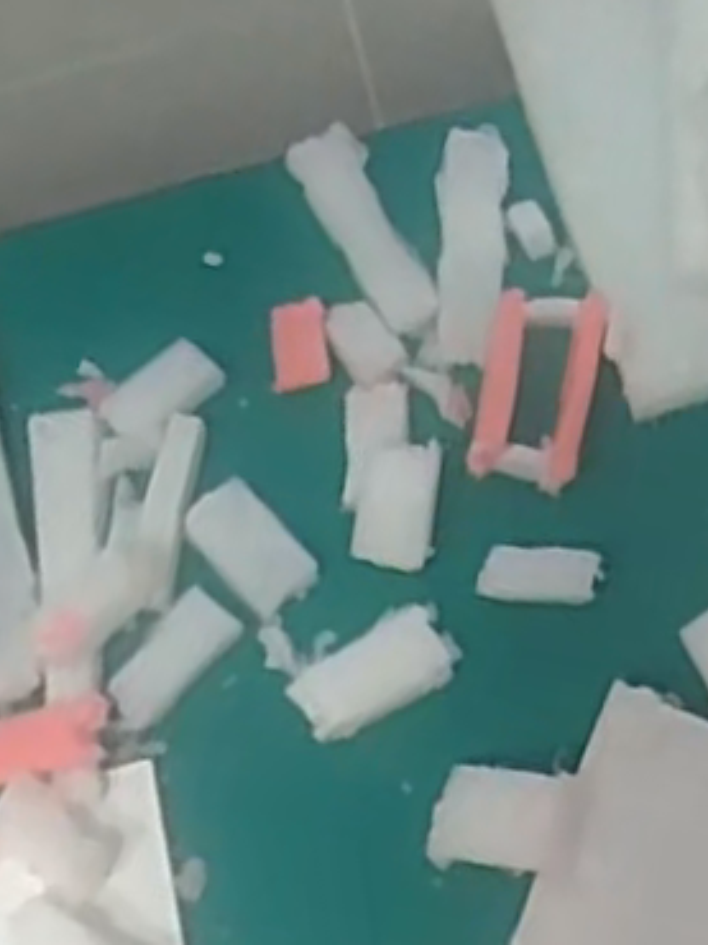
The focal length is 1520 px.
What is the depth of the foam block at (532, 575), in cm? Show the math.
Edges: (478, 572), (603, 577)
True size ≈ 5.4 cm
Size in the image = √((603 - 478)² + (577 - 572)²) = 125 px
Depth = focal length · true size / size in the image = 1520 · 5.4 / 125 = 65.7 cm
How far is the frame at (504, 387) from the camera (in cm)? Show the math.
Edges: (595, 291), (553, 493)
True size ≈ 9.3 cm
Size in the image = √((595 - 553)² + (493 - 291)²) = 206 px
Depth = focal length · true size / size in the image = 1520 · 9.3 / 206 = 68.6 cm
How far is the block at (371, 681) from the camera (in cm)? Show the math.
Edges: (312, 736), (454, 643)
True size ≈ 7.3 cm
Size in the image = √((454 - 312)² + (736 - 643)²) = 170 px
Depth = focal length · true size / size in the image = 1520 · 7.3 / 170 = 65.3 cm
